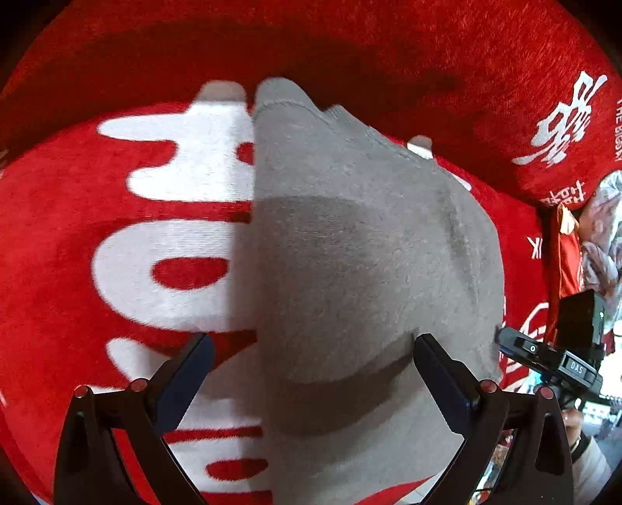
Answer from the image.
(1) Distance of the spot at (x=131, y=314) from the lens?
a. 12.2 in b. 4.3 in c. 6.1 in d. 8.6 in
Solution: b
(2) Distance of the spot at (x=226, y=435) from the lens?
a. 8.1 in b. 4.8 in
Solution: b
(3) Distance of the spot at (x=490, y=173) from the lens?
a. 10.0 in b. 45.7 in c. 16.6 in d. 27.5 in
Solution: a
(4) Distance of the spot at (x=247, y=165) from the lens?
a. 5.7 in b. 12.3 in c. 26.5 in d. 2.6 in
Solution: a
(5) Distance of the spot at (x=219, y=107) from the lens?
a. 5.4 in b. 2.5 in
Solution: a
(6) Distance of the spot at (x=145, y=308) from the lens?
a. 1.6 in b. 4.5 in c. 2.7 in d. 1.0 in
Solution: b
